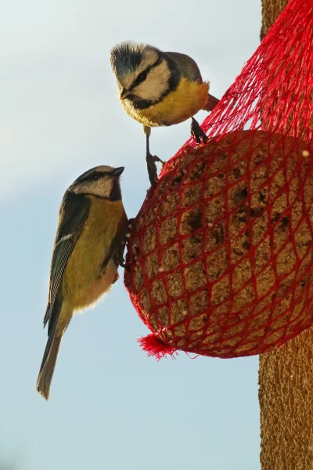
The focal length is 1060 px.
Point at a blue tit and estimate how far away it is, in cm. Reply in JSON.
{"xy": [82, 255], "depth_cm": 49.6}
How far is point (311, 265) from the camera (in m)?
0.401
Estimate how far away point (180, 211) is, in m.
0.408
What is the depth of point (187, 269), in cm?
40.3
